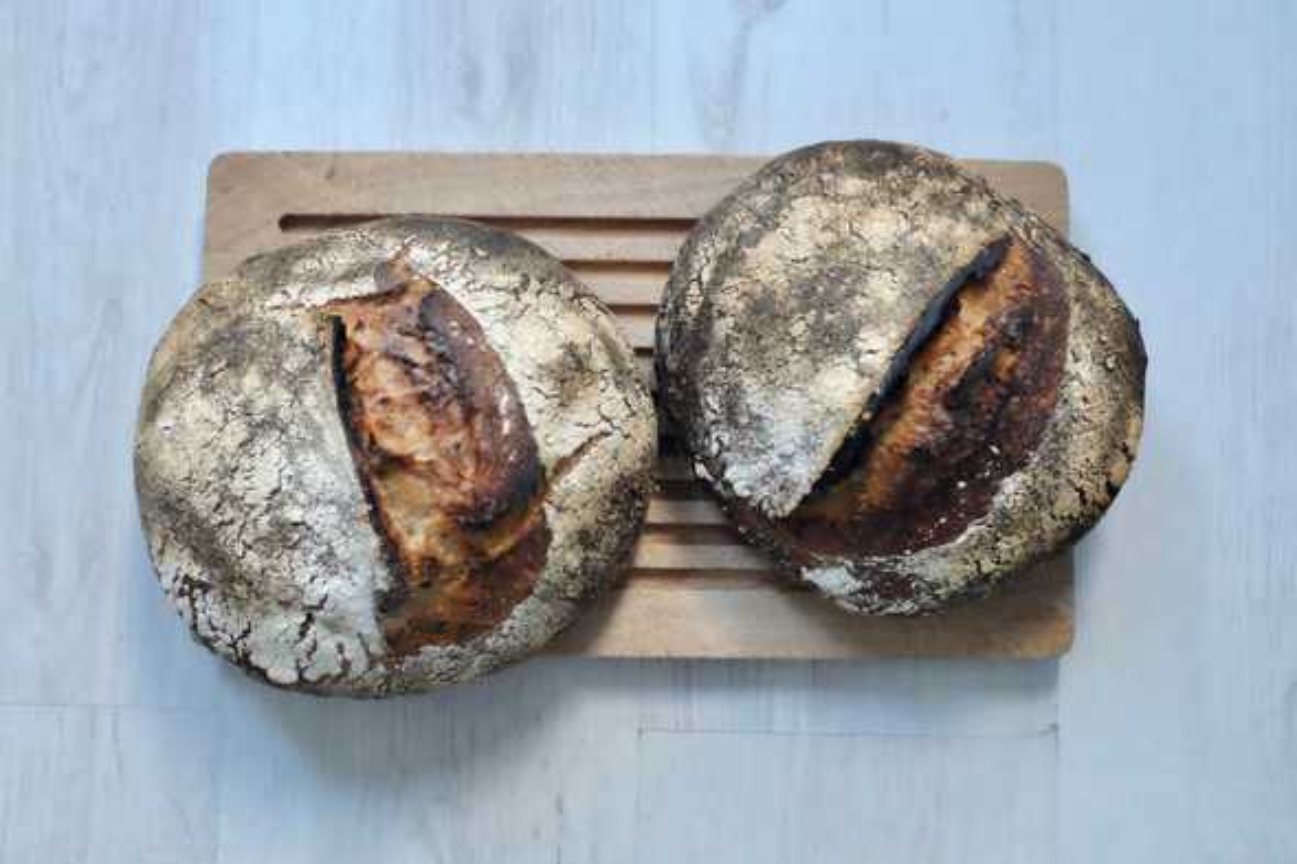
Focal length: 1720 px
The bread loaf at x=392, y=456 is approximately 21.0cm in width.
